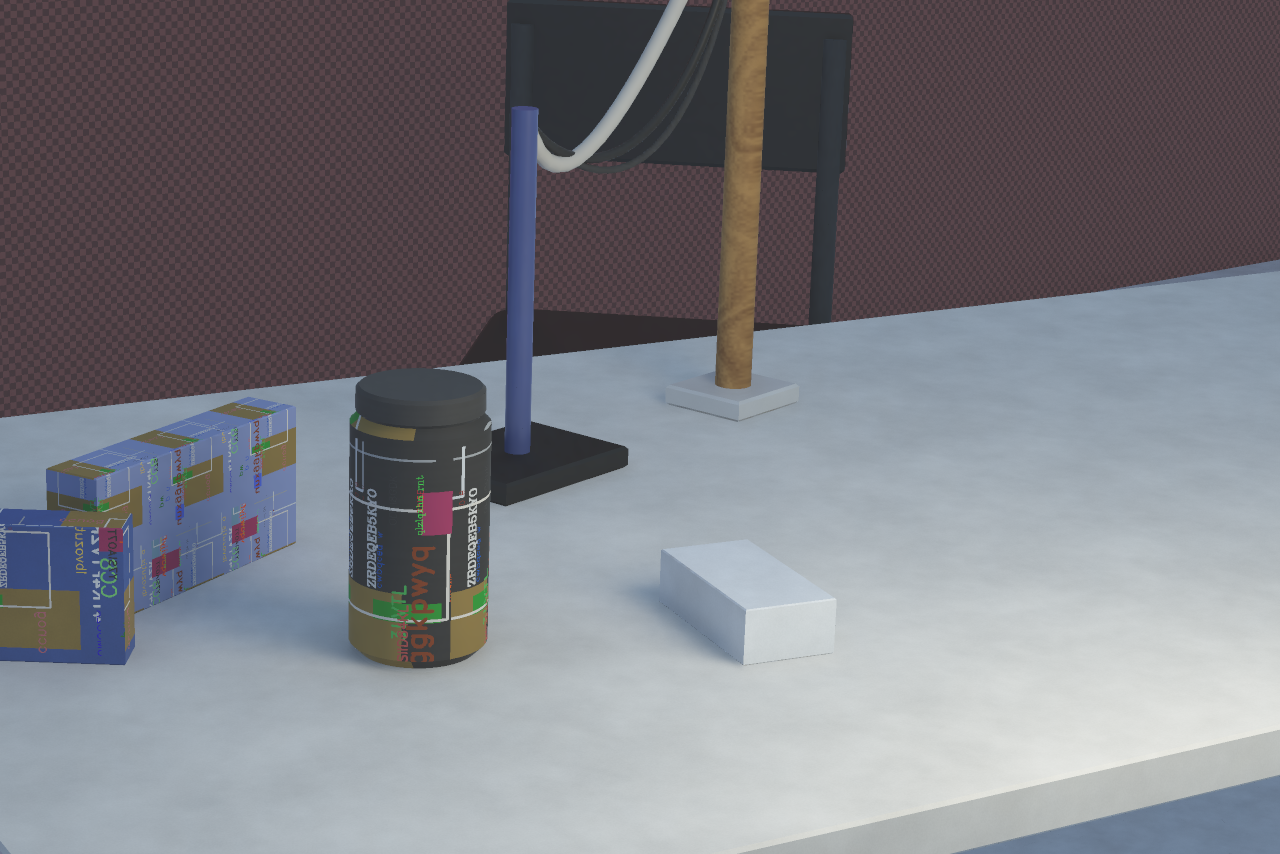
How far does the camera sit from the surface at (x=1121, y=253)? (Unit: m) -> Roughly 5.6 m.
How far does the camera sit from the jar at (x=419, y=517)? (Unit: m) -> Roughly 1.4 m.
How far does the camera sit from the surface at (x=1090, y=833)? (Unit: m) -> Roughly 3.0 m.
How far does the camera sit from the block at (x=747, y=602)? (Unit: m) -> Roughly 1.5 m.
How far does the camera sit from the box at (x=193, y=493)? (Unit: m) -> Roughly 1.5 m.
